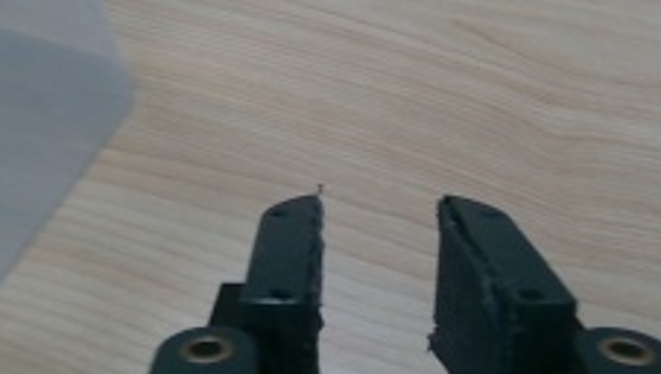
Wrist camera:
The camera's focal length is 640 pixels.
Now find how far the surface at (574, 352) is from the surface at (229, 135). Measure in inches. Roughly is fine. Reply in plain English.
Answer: The distance is about 7 inches.
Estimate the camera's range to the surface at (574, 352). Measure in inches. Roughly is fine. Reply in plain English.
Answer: Its depth is about 3 inches.
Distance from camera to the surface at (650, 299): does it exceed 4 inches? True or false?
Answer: true
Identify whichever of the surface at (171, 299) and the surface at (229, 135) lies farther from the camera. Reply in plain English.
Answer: The surface at (229, 135) is more distant.
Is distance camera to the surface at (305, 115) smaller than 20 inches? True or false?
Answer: true
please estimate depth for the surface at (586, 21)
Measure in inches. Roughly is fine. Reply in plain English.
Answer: I'd estimate 10 inches.
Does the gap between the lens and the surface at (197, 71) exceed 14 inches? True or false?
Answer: false
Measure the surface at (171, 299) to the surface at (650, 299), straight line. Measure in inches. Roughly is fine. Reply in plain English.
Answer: That's roughly 6 inches.
